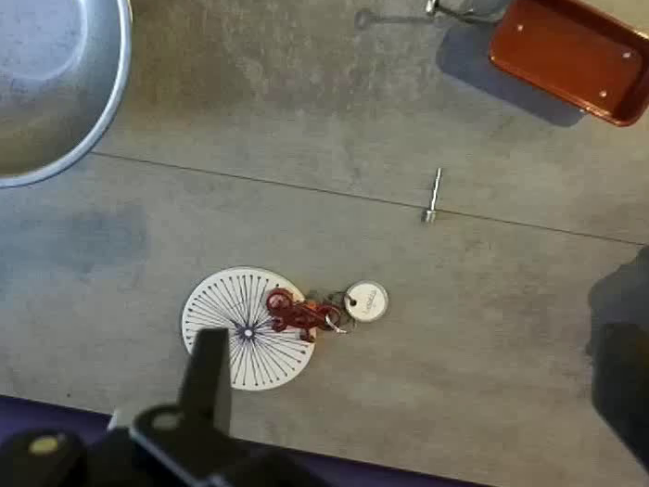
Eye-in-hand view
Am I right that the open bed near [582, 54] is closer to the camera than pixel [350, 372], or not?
yes
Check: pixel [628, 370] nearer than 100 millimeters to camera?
no
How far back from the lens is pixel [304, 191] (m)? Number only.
0.485
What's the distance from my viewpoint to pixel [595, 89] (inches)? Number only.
16.9
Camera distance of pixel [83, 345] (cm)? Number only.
53.9
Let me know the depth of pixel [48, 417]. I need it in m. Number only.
0.565
